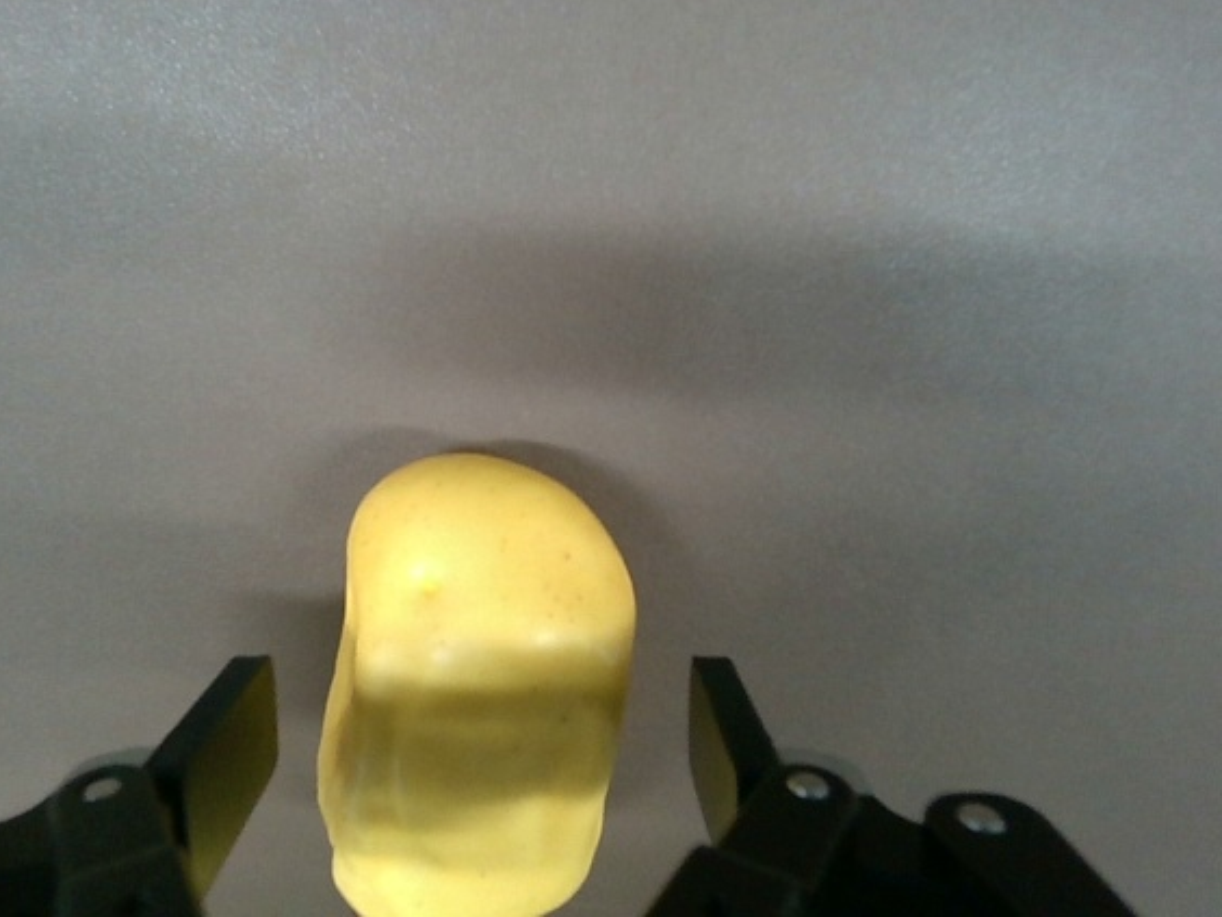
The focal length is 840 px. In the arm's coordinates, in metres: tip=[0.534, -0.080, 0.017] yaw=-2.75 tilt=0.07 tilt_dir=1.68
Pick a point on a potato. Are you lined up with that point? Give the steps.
Potato: pixel (479, 681)
Where the gripper would land: (482, 723)
Error right in the picture ≈ 0.004 m
Error up in the picture ≈ 0.025 m
Picture right, in the arm's axes = (cos(yaw), sin(yaw)) = (cos(-2.75), sin(-2.75)) = (-0.924, -0.382)
Picture up, in the arm's axes = (-sin(yaw), cos(yaw)) = (0.382, -0.924)
Move = error right · picture right + error up · picture up = 0.004 · (-0.924, -0.382) + 0.025 · (0.382, -0.924) = (0.006, -0.025) m
Target = tip + move = (0.534, -0.080) + (0.006, -0.025) = (0.540, -0.105) m
Length of the move = √(0.006² + (-0.025)²) = 0.026 m
Lined up (within 0.02 m)? 0.026 ≥ 0.02, so no
